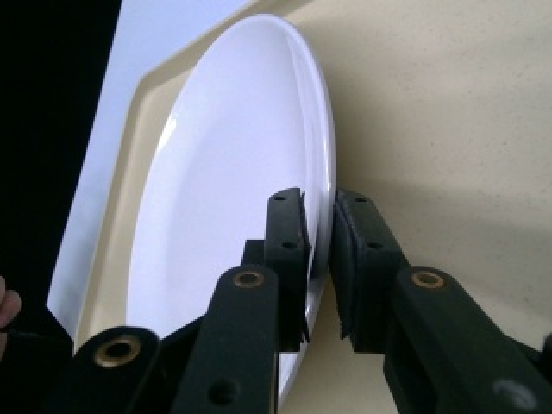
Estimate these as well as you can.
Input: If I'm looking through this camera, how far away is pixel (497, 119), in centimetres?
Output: 10.2 centimetres
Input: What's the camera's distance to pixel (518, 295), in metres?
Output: 0.090 metres
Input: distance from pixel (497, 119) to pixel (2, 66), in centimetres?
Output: 94.6 centimetres
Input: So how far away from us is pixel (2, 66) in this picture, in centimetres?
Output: 76.9 centimetres
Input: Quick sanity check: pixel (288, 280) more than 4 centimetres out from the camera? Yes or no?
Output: Yes
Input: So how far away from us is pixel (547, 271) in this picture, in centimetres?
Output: 8.6 centimetres
